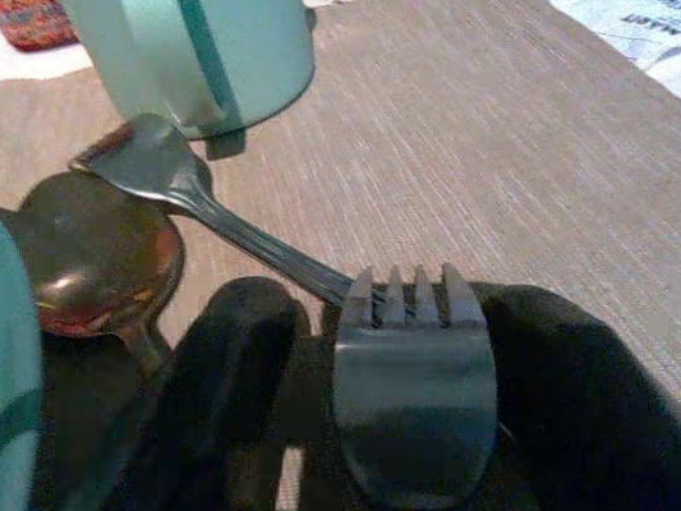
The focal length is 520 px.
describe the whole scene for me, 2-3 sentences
A few pieces of metal cutlery lie close to the camera, with dark shapes around them at the bottom of the frame. A teal mug stands on a beige woven cloth behind them. There's a patterned reddish item in one corner and some white printed material in another.
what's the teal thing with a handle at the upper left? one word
Mug
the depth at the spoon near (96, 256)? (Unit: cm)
12.6
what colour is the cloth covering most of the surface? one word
Beige
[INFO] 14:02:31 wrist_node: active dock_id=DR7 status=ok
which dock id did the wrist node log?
DR7
